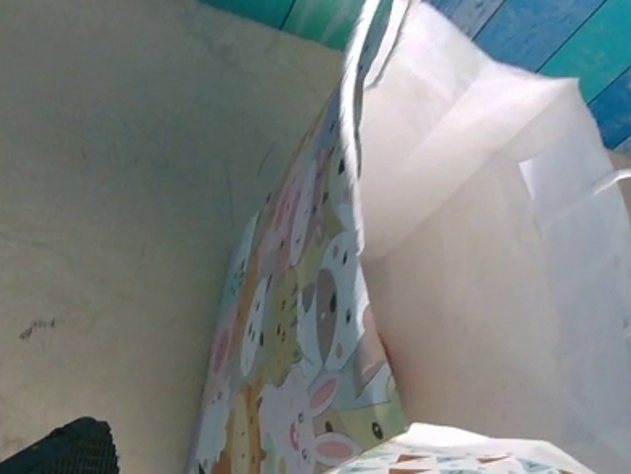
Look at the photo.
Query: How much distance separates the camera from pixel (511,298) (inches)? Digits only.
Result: 13.3
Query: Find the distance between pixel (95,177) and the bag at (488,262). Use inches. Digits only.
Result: 11.5
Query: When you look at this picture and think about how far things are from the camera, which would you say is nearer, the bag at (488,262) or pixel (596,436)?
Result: pixel (596,436)
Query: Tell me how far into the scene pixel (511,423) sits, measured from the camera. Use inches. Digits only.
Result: 12.2
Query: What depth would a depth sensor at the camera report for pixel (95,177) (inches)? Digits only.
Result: 18.8
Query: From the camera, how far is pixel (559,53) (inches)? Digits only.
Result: 26.4
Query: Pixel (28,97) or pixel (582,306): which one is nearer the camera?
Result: pixel (582,306)
